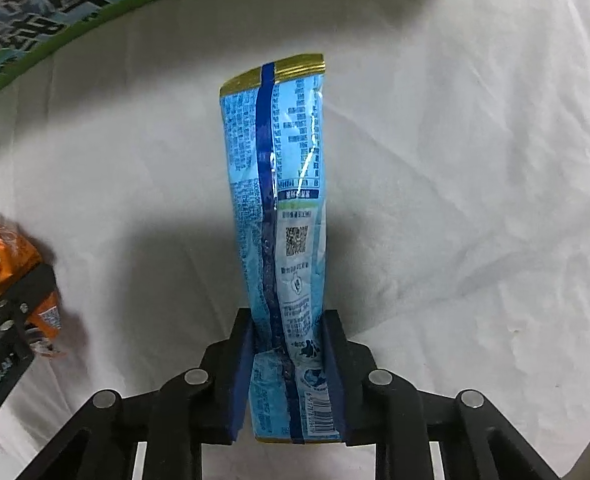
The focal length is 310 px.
[INFO] the long blue packet at <285, 199> camera depth: 0.09 meters
[INFO] lens-to-spot at <497, 106> distance: 0.09 meters
[INFO] the spot at <519, 129> range from camera: 0.09 meters
[INFO] sensor-to-spot at <330, 212> distance: 0.10 meters
[INFO] direct distance the spot at <519, 129>–the long blue packet at <285, 199>: 0.09 meters
[INFO] farthest of the spot at <79, 394> and the spot at <138, 197>: the spot at <79, 394>
[INFO] the spot at <471, 200> z distance from camera: 0.10 meters
